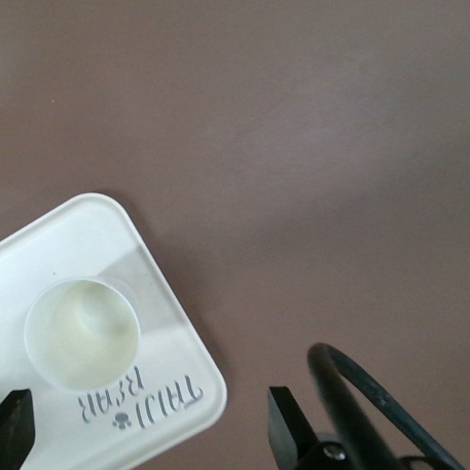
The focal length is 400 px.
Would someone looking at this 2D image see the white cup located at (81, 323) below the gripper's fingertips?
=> No.
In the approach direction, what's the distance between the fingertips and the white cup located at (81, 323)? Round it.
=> 18 centimeters.
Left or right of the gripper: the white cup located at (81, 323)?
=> Left.
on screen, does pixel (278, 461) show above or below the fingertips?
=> Below.
